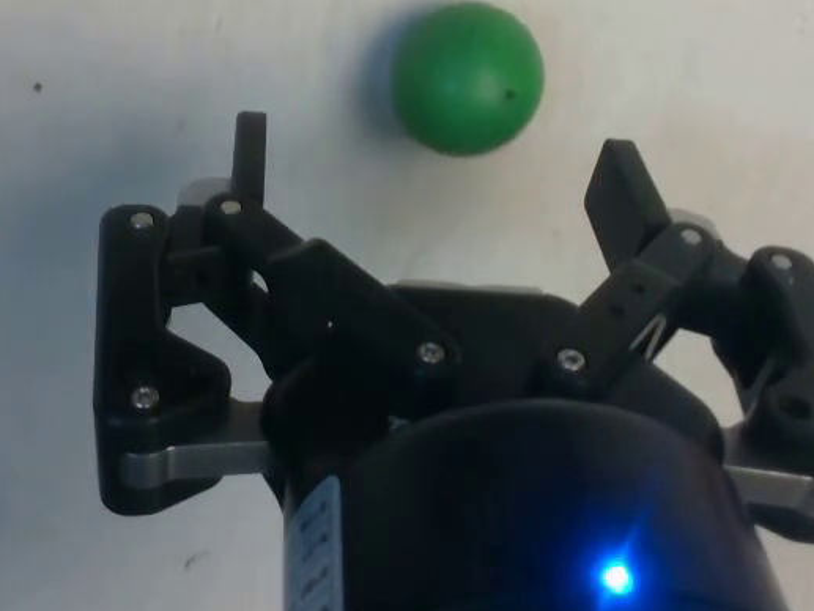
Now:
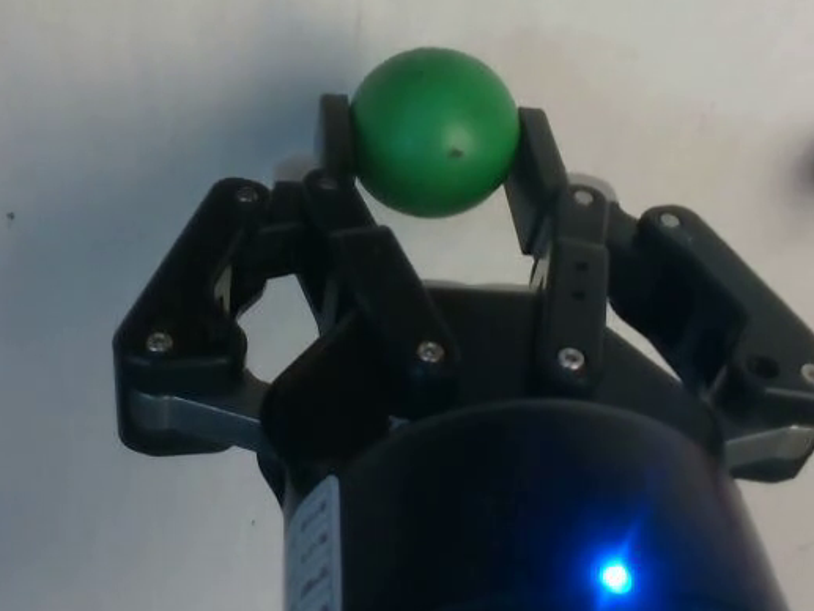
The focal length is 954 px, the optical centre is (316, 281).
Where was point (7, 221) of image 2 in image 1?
[31, 94]
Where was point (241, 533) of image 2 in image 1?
hidden
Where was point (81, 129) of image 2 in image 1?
out of view
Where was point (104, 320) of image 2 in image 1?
hidden
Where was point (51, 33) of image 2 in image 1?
out of view
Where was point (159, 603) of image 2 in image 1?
[172, 533]
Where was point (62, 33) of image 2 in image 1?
out of view
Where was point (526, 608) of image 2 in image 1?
on the gripper
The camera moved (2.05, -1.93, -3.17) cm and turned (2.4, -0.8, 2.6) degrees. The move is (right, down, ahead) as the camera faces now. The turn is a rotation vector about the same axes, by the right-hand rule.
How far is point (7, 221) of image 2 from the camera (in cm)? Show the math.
Match in image 1: (31, 94)
Lens distortion: small
Without the rotation = (31, 94) rotated by (-2.4, 0.8, -2.6) degrees = (40, 148)
Shift in y = 148 − 221 = -73 px
Pixels from centre = 148 − 281 = -133 px
Depth = (focal length × move down − pixels from centre × move ahead) / shift = (954 × (-1.93) − (-133) × (-3.17)) / (-73) = (-1841.22 − 421.61) / (-73) = -2262.83 / (-73) = 31.0 cm
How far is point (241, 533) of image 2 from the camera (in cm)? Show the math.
Match in image 1: hidden, so can't triangulate
Estimated depth ≈ 41.2 cm
